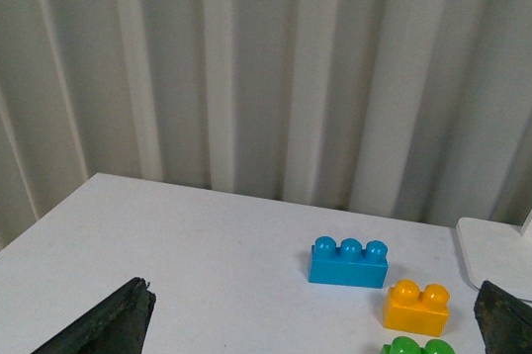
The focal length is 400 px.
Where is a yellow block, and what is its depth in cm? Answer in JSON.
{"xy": [411, 309], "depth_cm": 43.1}
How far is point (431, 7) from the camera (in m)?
0.520
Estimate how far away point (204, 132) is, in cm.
72.7
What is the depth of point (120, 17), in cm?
61.4
